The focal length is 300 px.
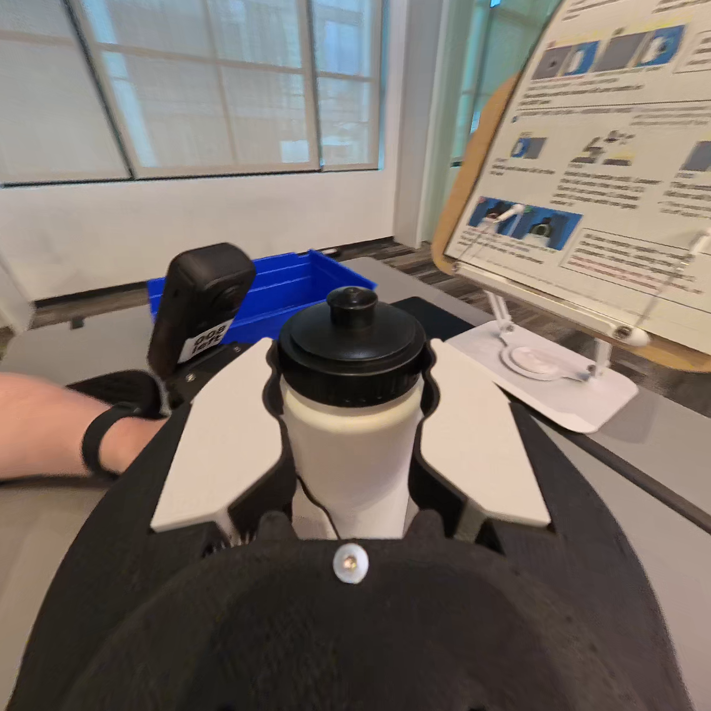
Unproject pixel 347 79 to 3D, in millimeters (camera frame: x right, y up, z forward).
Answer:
(-74, 2444, 2645)

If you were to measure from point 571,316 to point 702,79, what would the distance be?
0.657 feet

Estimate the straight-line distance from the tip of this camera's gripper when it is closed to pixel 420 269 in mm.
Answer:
2942

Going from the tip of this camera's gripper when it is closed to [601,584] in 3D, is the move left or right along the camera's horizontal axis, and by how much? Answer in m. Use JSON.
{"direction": "right", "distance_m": 0.044}

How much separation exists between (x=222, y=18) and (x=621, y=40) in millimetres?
2938

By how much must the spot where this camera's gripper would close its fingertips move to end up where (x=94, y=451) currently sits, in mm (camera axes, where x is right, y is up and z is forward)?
(-216, -87, 104)

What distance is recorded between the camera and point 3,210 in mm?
1864

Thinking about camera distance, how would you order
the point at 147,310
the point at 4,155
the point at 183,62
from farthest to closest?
the point at 183,62 > the point at 4,155 > the point at 147,310

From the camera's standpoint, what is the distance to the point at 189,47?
6.664ft

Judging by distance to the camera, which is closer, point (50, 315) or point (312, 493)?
point (312, 493)

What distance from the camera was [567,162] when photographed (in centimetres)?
30.8

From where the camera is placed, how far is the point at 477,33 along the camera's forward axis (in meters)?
3.116

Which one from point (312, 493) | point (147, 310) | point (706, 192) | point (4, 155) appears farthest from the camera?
point (4, 155)

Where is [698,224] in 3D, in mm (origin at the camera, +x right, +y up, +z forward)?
(274, 104, 238)

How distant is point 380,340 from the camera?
0.396 feet

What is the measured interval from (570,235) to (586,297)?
2.64 inches

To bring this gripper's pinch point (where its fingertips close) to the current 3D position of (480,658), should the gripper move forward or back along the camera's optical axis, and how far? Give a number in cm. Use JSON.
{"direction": "back", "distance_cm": 10.5}

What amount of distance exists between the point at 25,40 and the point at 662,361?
10.136ft

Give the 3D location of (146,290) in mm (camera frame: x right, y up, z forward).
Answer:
(-1708, 531, 2437)

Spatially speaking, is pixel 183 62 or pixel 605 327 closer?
pixel 605 327

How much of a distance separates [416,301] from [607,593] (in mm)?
600

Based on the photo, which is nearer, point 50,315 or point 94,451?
point 94,451

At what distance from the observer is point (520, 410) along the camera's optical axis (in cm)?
8.8

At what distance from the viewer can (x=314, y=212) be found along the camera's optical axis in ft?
9.752

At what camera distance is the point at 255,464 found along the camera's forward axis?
2.82 inches

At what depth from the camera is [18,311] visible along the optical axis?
1911 mm

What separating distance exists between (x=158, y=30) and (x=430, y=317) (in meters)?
2.811
